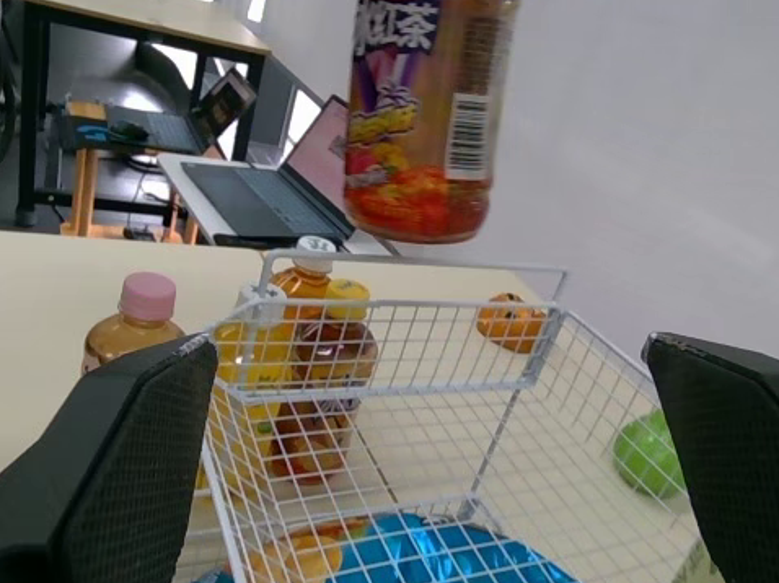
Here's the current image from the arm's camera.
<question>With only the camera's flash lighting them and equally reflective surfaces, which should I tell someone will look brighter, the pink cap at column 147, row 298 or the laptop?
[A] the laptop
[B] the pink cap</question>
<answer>B</answer>
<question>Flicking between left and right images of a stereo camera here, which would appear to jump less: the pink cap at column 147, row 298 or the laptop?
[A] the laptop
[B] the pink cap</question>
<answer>A</answer>
